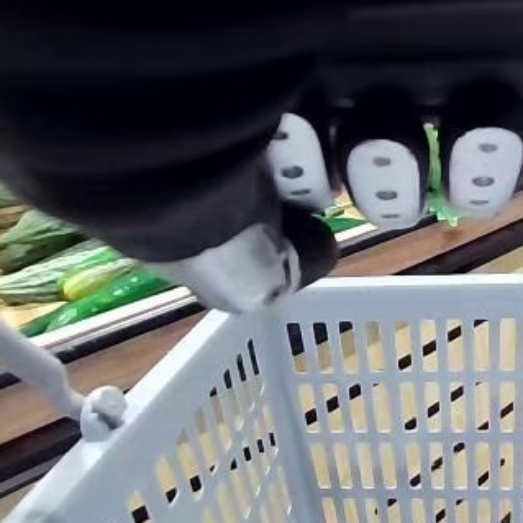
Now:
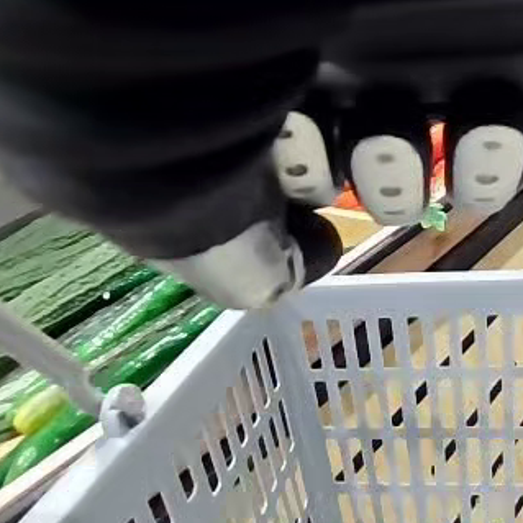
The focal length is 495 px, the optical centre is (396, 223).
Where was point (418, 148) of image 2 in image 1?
on the gripper
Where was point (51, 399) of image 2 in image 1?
[97, 276]
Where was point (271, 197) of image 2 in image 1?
on the gripper
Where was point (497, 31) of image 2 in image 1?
on the gripper
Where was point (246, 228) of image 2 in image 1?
on the gripper
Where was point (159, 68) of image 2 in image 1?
on the gripper
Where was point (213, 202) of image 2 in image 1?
on the gripper
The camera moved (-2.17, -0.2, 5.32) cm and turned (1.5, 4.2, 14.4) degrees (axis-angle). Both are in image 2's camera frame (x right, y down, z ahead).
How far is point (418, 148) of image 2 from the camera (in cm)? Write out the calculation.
Same point in image 1: it moves with the camera, so can't triangulate
Estimated depth ~ 7.7 cm
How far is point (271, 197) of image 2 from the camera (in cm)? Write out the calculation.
Same point in image 1: it moves with the camera, so can't triangulate
Estimated depth ~ 7.7 cm
